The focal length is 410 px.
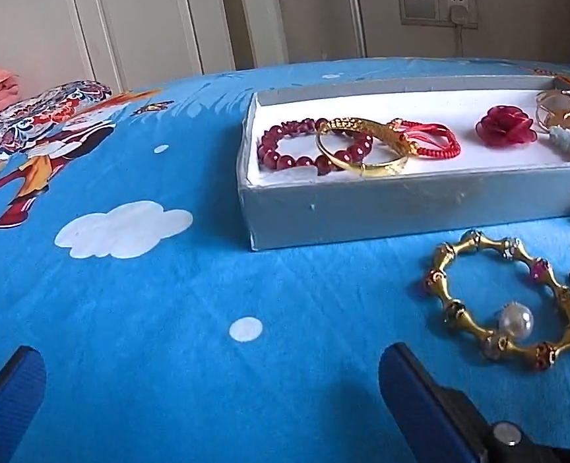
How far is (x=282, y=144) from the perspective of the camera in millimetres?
282

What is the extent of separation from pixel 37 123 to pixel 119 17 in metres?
0.420

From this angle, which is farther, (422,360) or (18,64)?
(18,64)

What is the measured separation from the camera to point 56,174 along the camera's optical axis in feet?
1.035

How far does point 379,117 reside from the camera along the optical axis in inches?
11.88

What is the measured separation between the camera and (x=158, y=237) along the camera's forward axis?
21.1cm

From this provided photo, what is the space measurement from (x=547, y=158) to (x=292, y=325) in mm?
217

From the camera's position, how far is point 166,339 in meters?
0.149

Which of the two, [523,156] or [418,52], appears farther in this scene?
[418,52]

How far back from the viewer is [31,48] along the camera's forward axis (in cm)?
92.8

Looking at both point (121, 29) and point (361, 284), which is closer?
point (361, 284)

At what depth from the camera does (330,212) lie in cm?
17.9

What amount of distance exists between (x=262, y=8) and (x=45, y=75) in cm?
67.7

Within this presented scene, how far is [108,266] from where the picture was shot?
0.194m

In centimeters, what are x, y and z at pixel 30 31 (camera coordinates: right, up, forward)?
(-70.1, 58.7, 89.7)

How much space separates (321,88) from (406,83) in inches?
2.84

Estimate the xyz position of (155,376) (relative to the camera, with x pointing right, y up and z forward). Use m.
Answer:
(-0.045, -0.053, 0.134)
